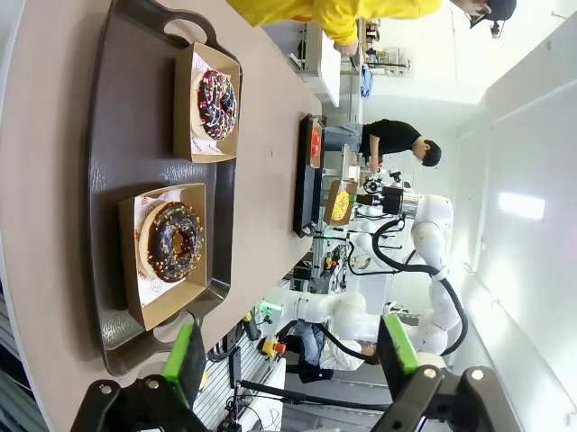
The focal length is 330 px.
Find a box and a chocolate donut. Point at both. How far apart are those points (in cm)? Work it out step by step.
Box: at (217, 60), depth: about 40.2 cm
Chocolate donut: at (173, 218), depth: about 34.1 cm
Difference across the image: about 21.8 cm
Depth difference = 40.2 - 34.1 = 6.1 cm
Straight-line distance = sqrt(difference across the image^2 + depth difference^2) = sqrt(21.8^2 + 6.1^2) = 22.6 cm
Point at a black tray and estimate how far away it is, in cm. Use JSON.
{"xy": [131, 161], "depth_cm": 31.1}
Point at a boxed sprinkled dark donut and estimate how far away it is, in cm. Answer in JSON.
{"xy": [207, 76], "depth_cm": 37.9}
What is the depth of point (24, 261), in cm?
19.9
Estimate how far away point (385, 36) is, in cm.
403.8
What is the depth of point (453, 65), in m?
3.825
